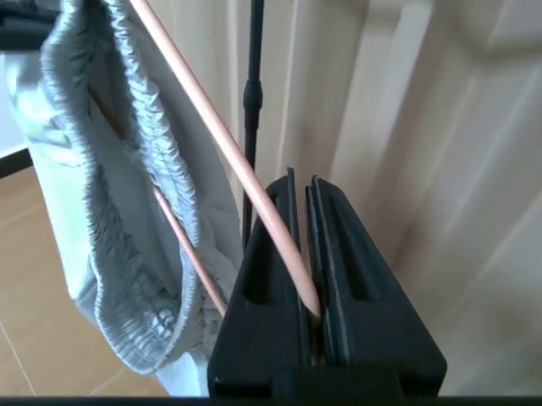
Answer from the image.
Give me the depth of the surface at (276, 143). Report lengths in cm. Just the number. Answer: 93.7
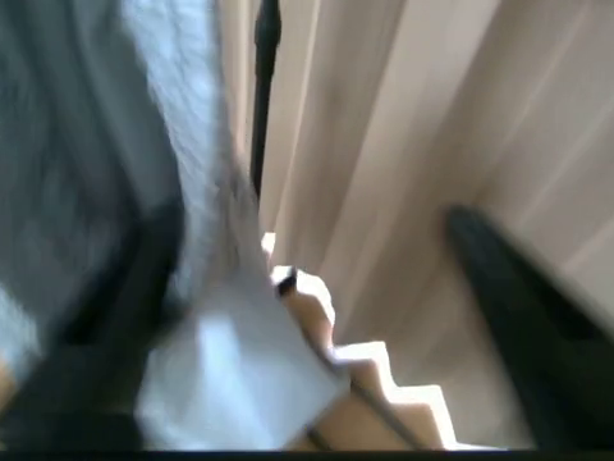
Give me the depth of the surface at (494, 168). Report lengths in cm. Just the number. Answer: 60.3
